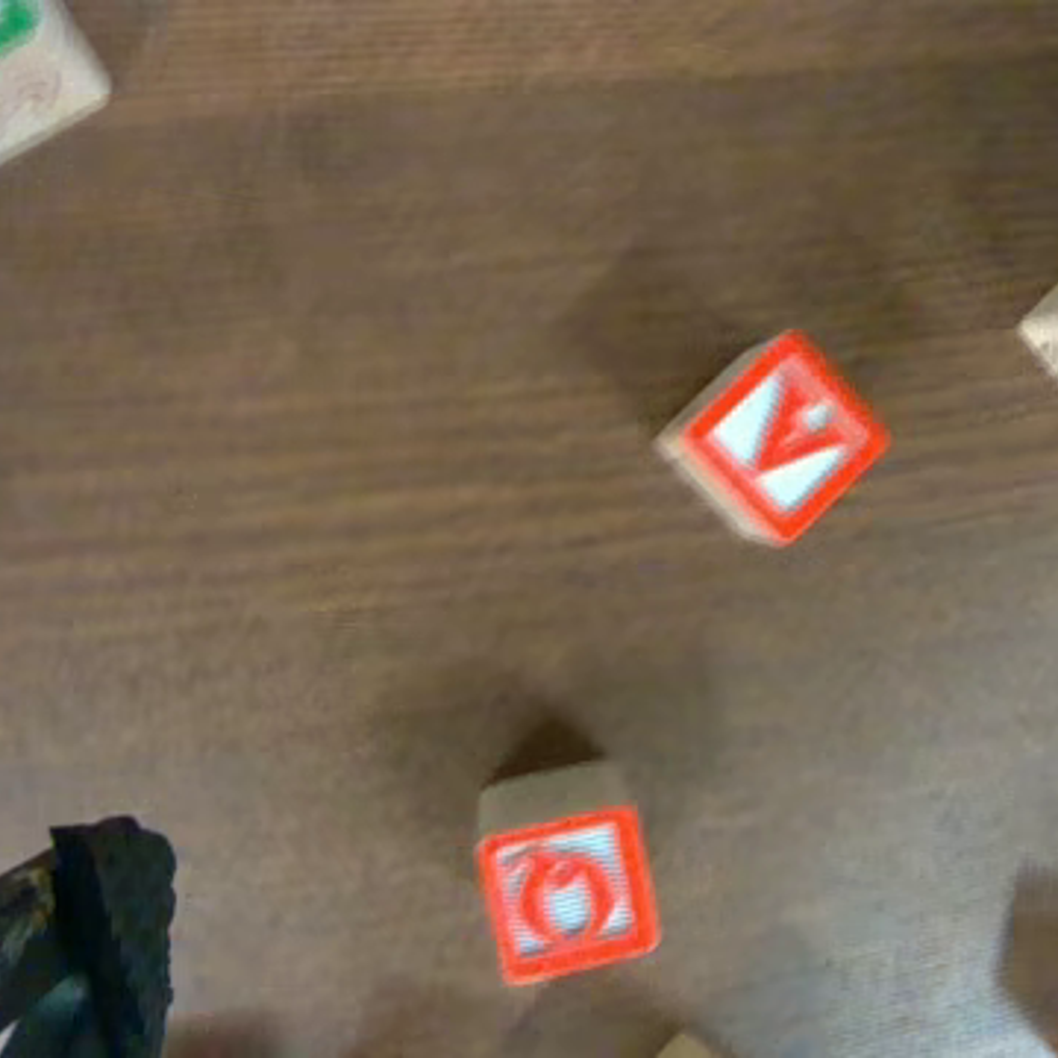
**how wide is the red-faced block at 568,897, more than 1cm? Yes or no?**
yes

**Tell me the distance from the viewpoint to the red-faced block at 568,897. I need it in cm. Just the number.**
18.2

